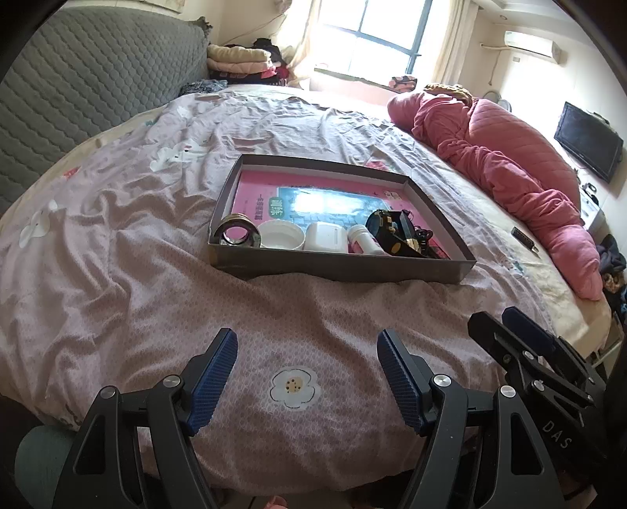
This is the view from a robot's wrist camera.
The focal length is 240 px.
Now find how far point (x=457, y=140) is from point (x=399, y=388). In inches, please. Approx. 39 inches
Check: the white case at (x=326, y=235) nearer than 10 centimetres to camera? No
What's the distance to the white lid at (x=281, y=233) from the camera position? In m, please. Approx. 0.24 metres
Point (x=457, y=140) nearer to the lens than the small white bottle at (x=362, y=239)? No
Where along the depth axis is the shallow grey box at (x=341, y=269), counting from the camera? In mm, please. Approx. 228 millimetres
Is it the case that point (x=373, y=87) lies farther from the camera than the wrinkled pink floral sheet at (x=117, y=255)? Yes
